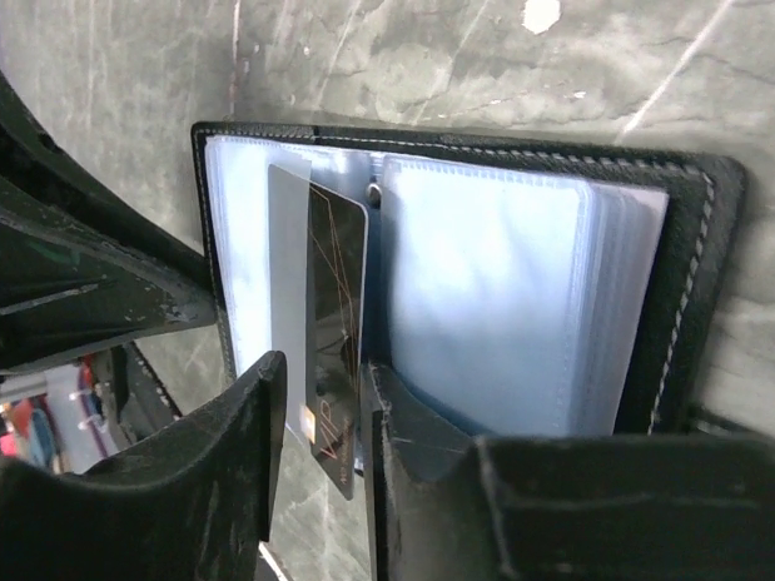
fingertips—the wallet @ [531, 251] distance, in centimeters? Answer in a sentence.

The separation between the fingertips and the wallet @ [531, 251] measures 7.1 centimeters.

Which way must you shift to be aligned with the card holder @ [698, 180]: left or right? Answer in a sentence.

Relative to my fingers, the card holder @ [698, 180] is on my right.

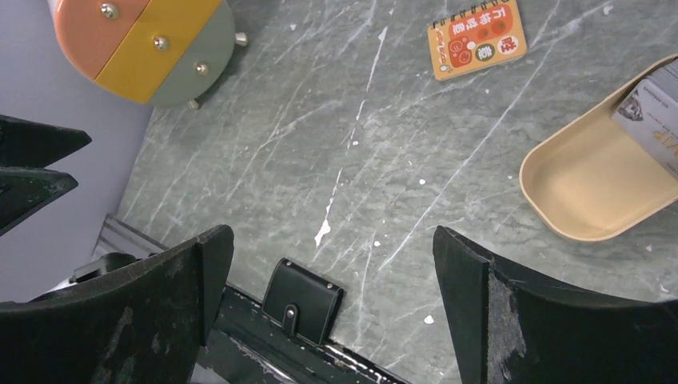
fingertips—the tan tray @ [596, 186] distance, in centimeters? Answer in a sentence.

The separation between the fingertips and the tan tray measures 31.4 centimeters.

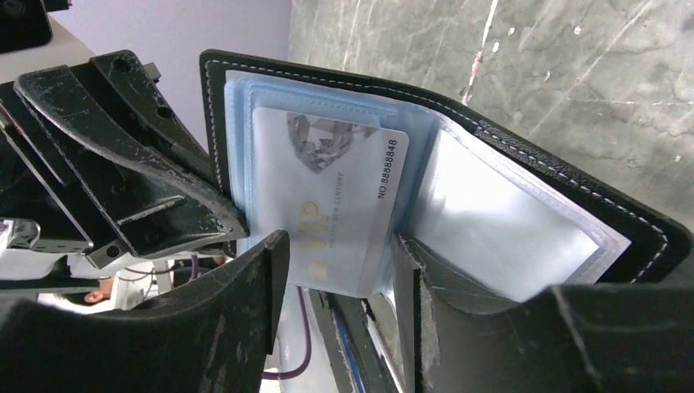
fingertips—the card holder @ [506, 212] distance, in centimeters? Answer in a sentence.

The separation between the fingertips and the card holder @ [506, 212] measures 6.7 centimeters.

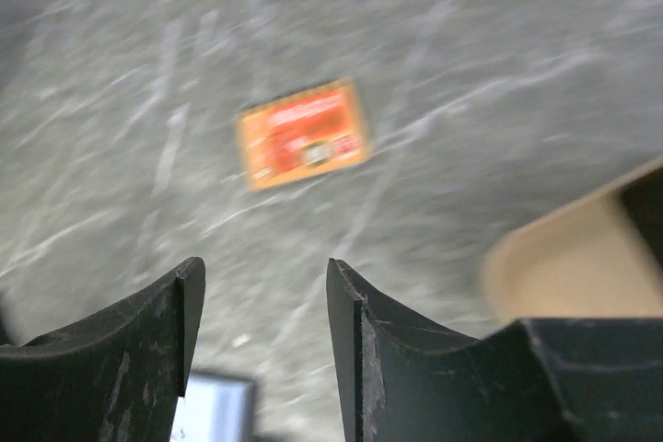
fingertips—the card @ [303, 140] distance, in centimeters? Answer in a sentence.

The separation between the fingertips and the card @ [303, 140] measures 23.0 centimeters.

